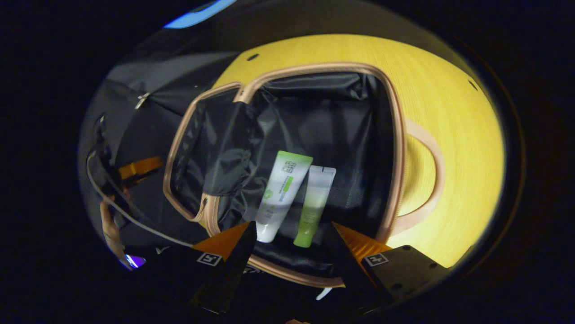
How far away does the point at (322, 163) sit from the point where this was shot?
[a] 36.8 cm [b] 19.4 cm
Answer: [b]
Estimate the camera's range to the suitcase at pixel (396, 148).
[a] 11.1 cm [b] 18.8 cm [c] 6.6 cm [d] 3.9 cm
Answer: [a]
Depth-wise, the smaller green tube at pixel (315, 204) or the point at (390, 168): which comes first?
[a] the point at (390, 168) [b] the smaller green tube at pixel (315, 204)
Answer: [a]
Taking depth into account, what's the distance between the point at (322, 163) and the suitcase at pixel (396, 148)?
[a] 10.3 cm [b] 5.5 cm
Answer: [a]
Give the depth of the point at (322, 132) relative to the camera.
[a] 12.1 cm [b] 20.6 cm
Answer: [b]
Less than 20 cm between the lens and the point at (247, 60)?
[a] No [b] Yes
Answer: [a]
